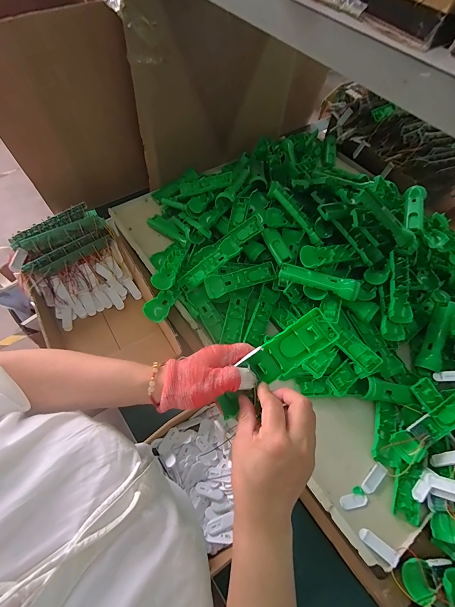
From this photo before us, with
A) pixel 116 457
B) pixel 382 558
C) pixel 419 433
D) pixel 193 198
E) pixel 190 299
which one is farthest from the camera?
pixel 193 198

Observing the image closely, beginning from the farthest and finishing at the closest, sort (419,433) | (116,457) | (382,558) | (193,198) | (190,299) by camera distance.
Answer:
(193,198)
(190,299)
(419,433)
(382,558)
(116,457)

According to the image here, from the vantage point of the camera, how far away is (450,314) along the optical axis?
0.59 meters

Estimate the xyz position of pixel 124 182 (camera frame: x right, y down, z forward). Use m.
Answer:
(-0.351, -0.410, 0.982)

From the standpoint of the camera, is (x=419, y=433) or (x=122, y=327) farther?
(x=122, y=327)

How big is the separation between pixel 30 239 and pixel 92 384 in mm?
456

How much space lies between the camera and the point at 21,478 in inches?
7.71

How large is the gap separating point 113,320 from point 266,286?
350 millimetres

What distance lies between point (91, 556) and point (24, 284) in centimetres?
55.9

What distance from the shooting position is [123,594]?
18.6 centimetres

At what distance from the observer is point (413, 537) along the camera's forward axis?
1.480 feet

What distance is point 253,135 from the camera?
89.4 cm

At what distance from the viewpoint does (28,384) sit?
28.5 cm

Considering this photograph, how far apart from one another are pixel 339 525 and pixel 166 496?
32.9 cm

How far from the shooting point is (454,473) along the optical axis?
0.46m

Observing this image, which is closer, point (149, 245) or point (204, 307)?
point (204, 307)

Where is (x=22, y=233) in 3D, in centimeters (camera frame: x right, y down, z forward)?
(-41.8, -14.3, 58.6)

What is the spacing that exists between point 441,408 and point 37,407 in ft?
2.02

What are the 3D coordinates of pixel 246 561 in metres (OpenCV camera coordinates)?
(0.016, 0.213, 0.238)

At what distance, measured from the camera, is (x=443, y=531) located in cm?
44.5

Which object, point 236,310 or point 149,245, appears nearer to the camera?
point 236,310

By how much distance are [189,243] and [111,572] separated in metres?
0.61

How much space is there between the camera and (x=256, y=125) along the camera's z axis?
86.8 centimetres
